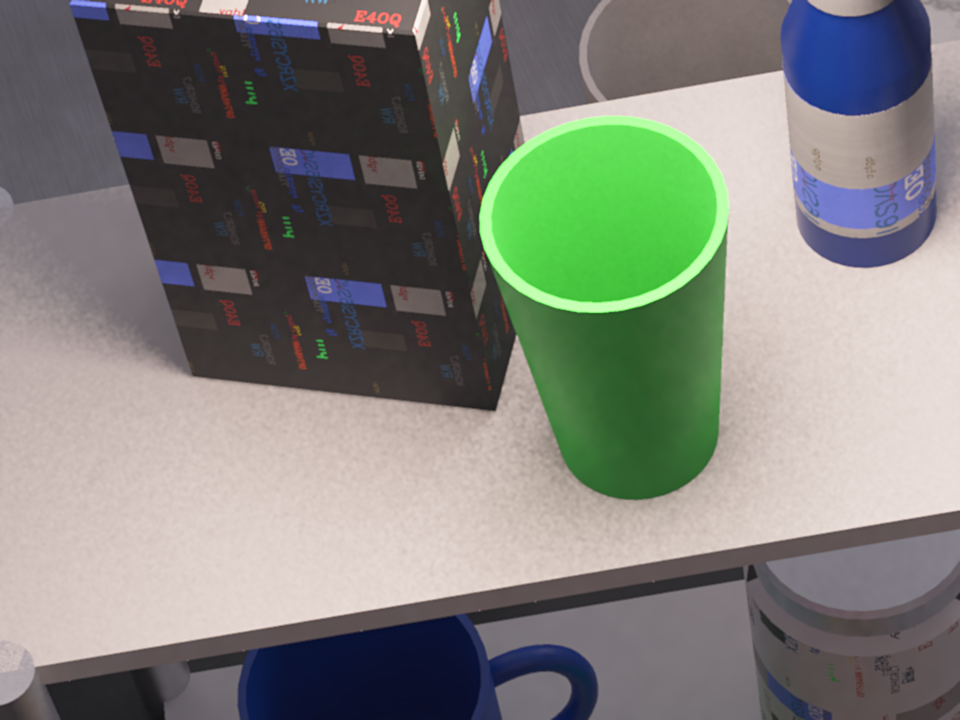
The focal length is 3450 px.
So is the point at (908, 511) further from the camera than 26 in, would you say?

yes

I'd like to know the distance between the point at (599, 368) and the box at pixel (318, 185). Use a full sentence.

Between the point at (599, 368) and the box at pixel (318, 185), the distance is 3.7 in.

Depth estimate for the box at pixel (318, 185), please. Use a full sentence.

The range from the camera to the box at pixel (318, 185) is 37.3 in.

